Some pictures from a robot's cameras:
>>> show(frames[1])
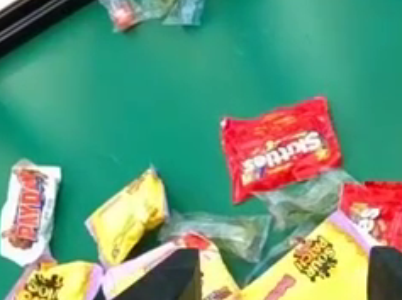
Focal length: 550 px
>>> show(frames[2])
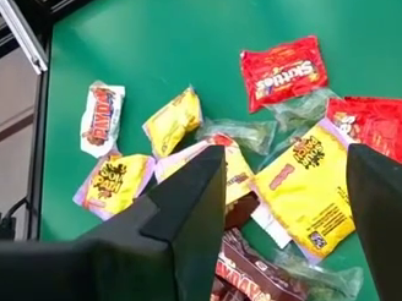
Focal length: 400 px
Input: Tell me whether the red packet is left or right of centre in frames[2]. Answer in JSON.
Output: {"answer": "right"}
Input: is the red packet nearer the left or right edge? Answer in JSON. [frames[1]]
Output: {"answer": "right"}
